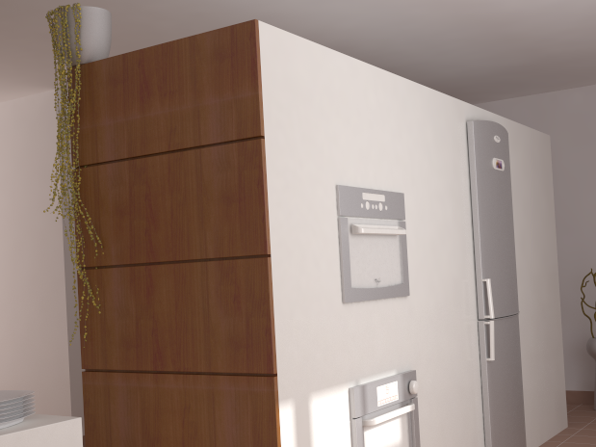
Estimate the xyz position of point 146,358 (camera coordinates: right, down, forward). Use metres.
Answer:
(-0.56, 0.50, 3.12)

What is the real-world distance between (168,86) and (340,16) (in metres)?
1.81

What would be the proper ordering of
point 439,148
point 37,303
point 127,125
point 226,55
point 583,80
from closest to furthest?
point 226,55 < point 127,125 < point 439,148 < point 37,303 < point 583,80

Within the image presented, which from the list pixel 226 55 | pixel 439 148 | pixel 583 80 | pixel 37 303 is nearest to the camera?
pixel 226 55

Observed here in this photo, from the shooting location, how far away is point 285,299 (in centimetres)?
294

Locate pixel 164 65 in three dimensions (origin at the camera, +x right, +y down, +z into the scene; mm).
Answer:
(-488, -577, 3108)

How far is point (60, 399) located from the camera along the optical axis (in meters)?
5.74

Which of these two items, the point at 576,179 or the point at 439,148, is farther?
the point at 576,179

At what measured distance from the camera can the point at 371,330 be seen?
3481 mm

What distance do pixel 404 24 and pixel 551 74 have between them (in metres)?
2.01

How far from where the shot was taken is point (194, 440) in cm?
300

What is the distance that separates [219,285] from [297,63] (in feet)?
2.81

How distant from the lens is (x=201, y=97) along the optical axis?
3017 millimetres

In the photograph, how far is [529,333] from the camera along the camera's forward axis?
5.34m

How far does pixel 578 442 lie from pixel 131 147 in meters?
3.65

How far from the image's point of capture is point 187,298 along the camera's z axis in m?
3.03

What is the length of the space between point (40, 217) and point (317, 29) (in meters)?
2.39

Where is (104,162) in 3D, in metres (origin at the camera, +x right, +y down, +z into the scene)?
(-0.75, -0.24, 3.27)

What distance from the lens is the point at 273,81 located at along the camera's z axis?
2.98 metres

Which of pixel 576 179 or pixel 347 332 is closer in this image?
pixel 347 332

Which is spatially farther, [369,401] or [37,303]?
[37,303]

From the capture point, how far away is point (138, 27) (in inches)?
180

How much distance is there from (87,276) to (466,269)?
2067 mm
